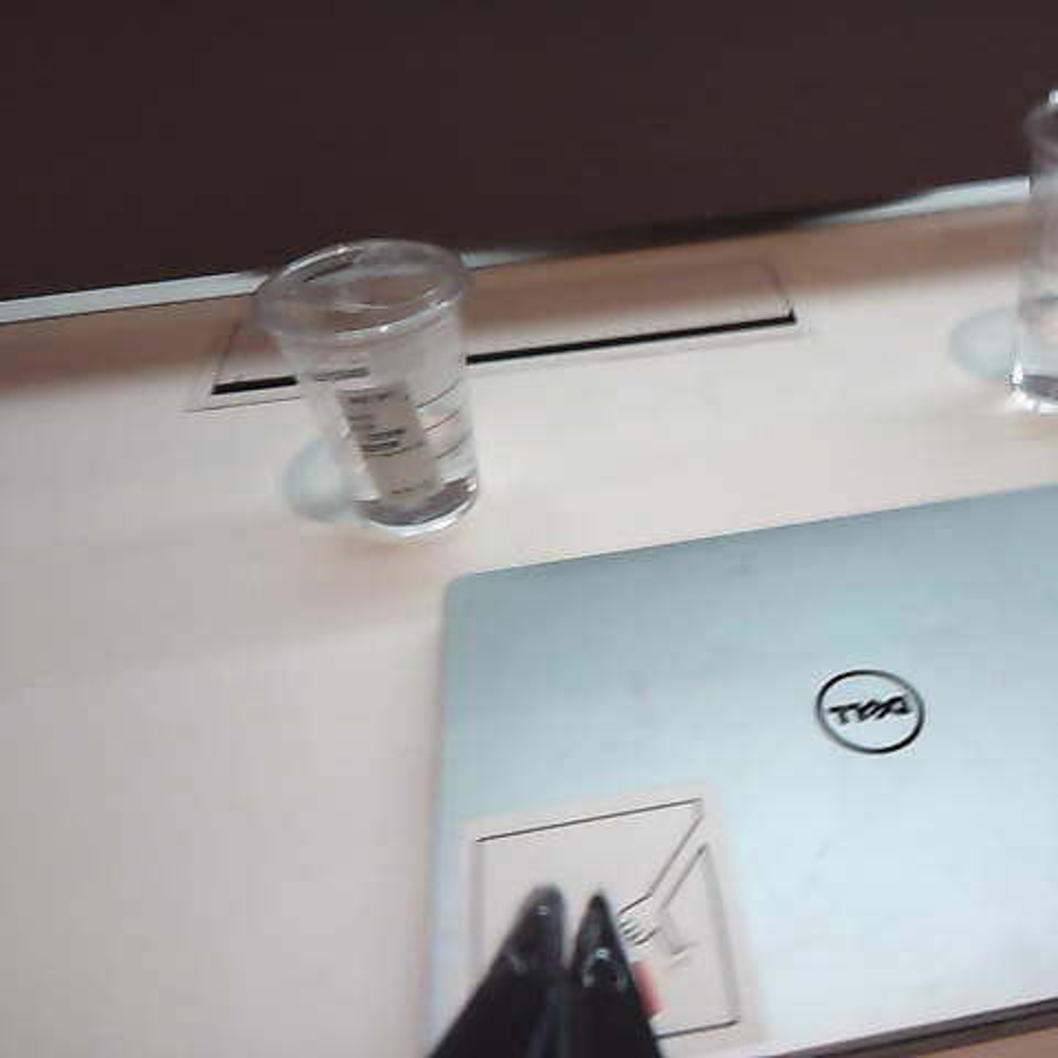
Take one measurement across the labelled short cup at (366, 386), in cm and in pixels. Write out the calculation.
Actual size ≈ 13.9 cm
Edges: (358, 243), (374, 527)
Size in pixels = √((374 − 358)² + (527 − 243)²) = 284 px
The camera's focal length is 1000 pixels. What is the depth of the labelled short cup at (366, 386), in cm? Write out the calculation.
Depth = focal length × actual size / size in pixels = 1000 × 13.9 / 284 = 48.9 cm
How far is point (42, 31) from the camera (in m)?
0.583
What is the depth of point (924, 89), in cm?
68.7
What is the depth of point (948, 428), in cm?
55.5
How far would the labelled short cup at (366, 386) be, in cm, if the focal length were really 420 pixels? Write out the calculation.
Depth = focal length × actual size / size in pixels = 420 × 13.9 / 284 = 20.6 cm
